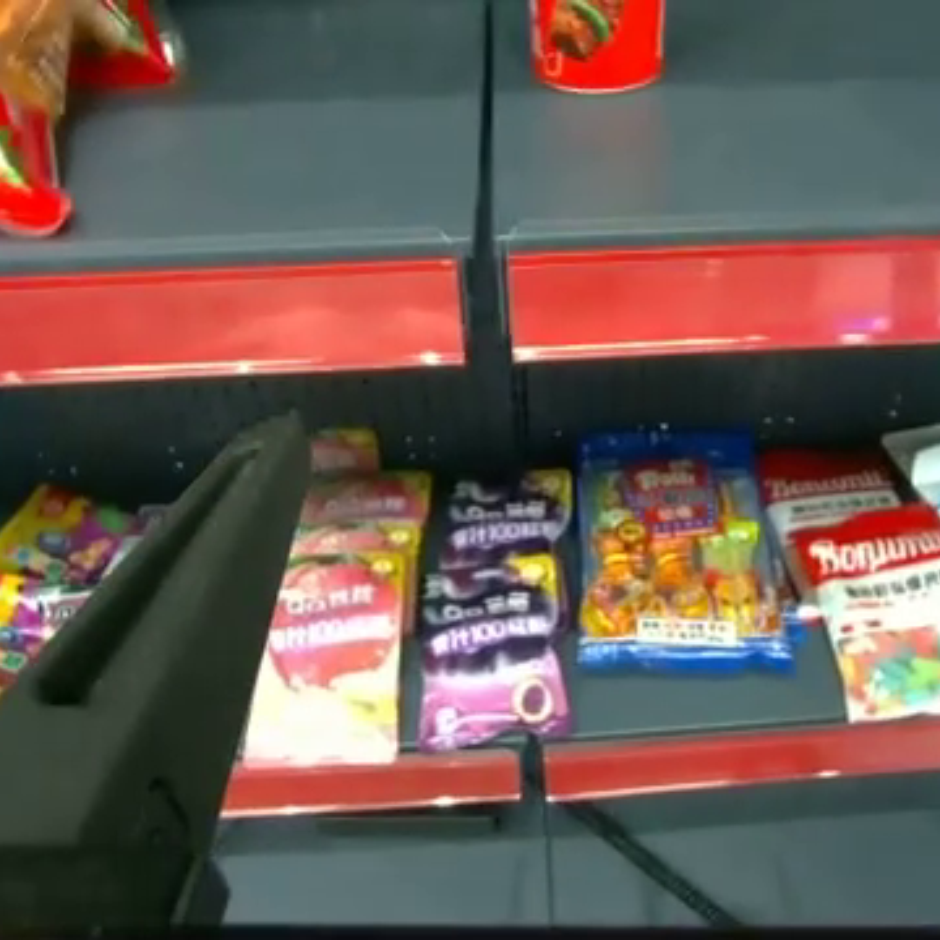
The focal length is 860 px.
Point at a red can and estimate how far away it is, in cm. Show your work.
Position in the image: (578, 61)
Endpoints: (533, 47), (661, 47)
Apparent span = 661 - 533 = 128 px
Actual span ~ 6.2 cm
Distance from the camera = focal length * actual span / apparent span = 860 * 6.2 / 128 = 41.7 cm
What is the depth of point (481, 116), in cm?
40.4
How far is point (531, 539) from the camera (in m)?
0.722
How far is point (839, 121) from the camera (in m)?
0.391
